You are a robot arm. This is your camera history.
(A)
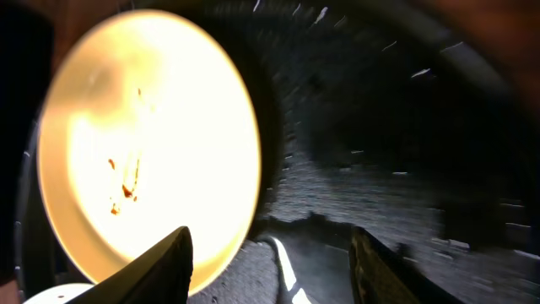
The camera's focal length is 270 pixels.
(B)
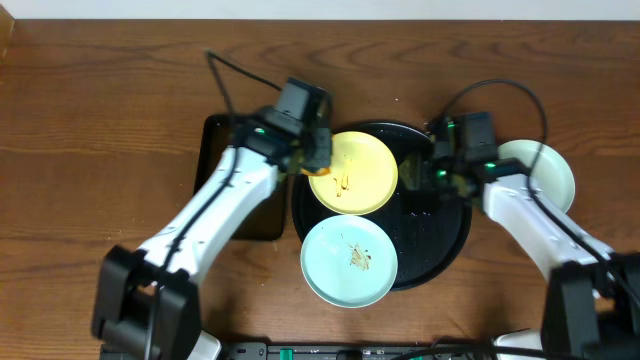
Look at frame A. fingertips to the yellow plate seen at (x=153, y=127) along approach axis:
105 millimeters
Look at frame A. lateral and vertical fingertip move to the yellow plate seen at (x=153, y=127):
left 79 millimeters and up 8 millimeters
